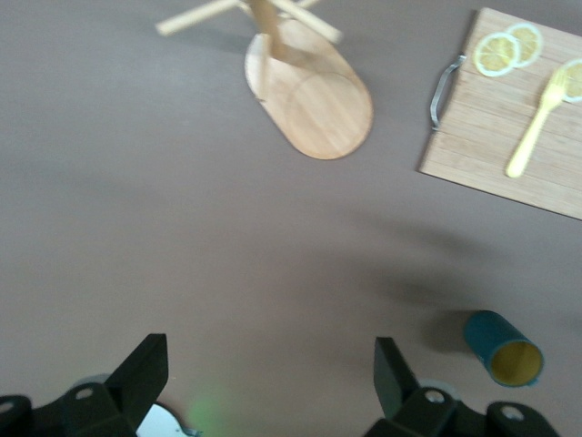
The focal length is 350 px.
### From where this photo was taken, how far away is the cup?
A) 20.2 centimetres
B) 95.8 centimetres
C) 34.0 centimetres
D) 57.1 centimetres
D)

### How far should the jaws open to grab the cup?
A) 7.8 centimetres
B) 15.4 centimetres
A)

